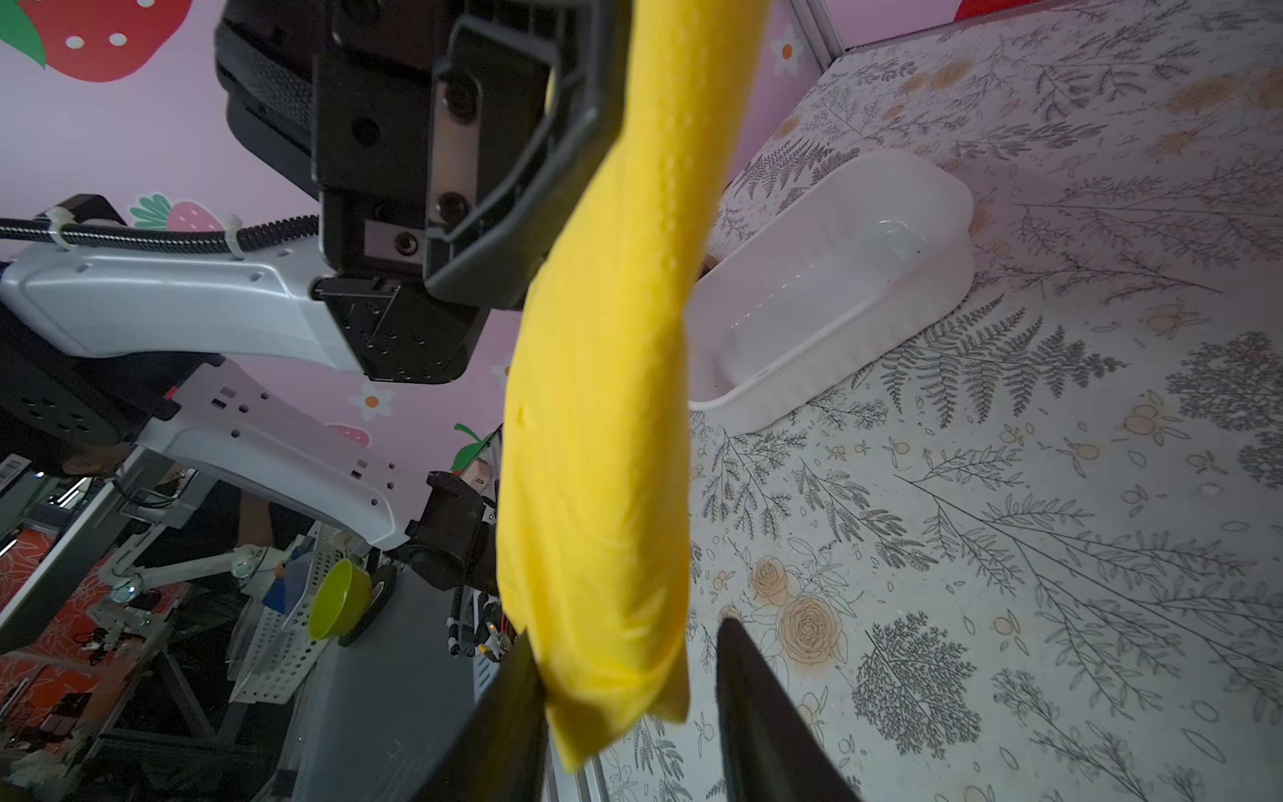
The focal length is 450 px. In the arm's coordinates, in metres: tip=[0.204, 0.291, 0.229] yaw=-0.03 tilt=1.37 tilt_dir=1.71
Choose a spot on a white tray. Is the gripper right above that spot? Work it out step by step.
White tray: at (867, 332)
Where the gripper would land: (925, 796)
Error right in the picture ≈ 0.081 m (measured parallel to the ground, though from here the point appears left of the landing spot)
Error up in the picture ≈ 0.227 m
Picture right, in the arm's axes = (cos(yaw), sin(yaw)) = (cos(-0.03), sin(-0.03)) = (1.000, -0.030)
Picture up, in the arm's axes = (-sin(yaw), cos(yaw)) = (0.030, 1.000)
Move = error right * picture right + error up * picture up = 0.081 * (1.000, -0.030) + 0.227 * (0.030, 1.000) = (0.088, 0.225) m
New position = tip + move = (0.204, 0.291) + (0.088, 0.225) = (0.292, 0.516) m
Length of the move = sqrt(0.088^2 + 0.225^2) = 0.242 m
Lined up (within 0.02 m)? 0.242 >= 0.02, so no
